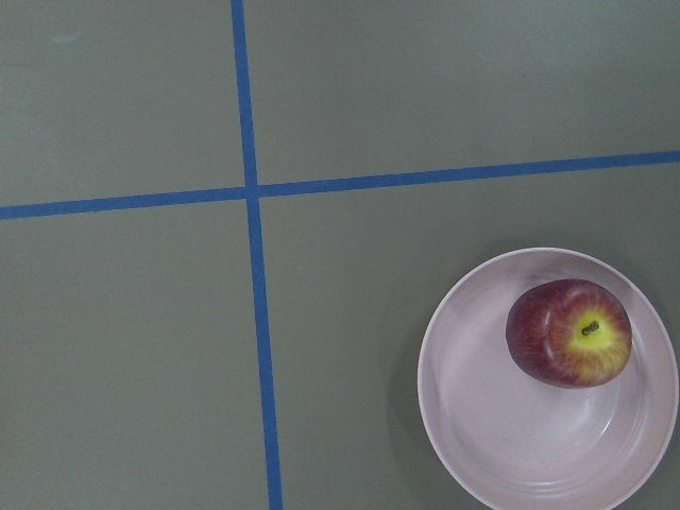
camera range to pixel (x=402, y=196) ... 40.1 cm
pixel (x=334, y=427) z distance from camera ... 37.8 cm
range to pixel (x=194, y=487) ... 36.8 cm
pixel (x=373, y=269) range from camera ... 39.4 cm
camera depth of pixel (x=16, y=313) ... 37.6 cm
